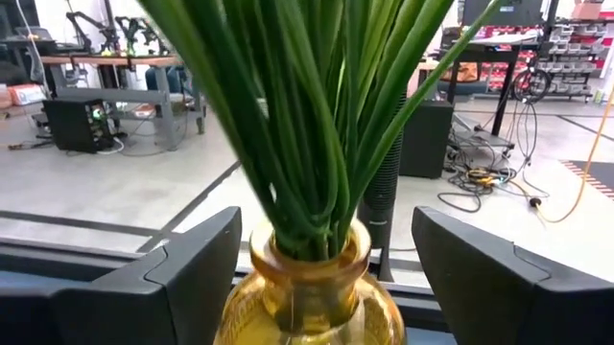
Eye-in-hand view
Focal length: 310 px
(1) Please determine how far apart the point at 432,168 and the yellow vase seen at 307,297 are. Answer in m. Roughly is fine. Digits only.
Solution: 2.5
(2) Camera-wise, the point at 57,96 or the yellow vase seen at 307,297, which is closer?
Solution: yellow vase seen at 307,297
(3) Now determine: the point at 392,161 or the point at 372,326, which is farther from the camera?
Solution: point at 392,161
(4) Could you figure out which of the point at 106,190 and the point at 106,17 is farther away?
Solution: point at 106,17
